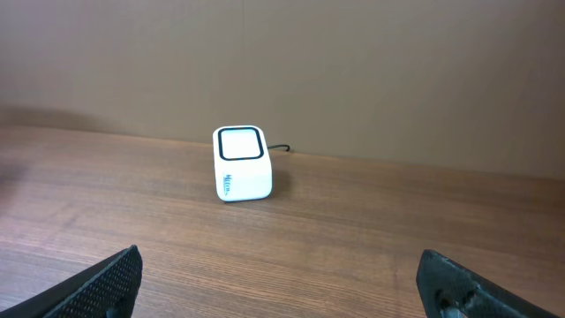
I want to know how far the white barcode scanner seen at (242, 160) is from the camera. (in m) 0.465
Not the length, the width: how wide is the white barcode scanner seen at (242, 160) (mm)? 89
